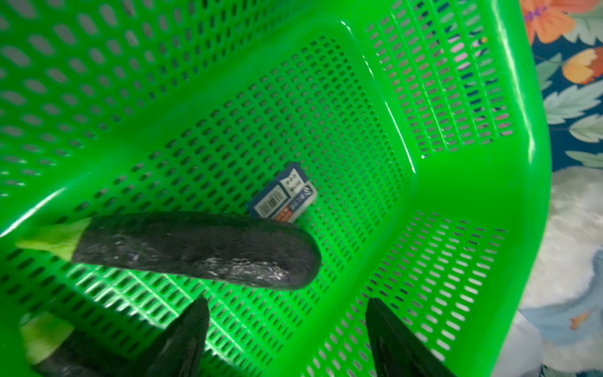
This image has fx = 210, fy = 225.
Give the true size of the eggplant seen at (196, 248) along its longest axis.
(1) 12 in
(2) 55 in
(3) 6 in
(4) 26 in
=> 3
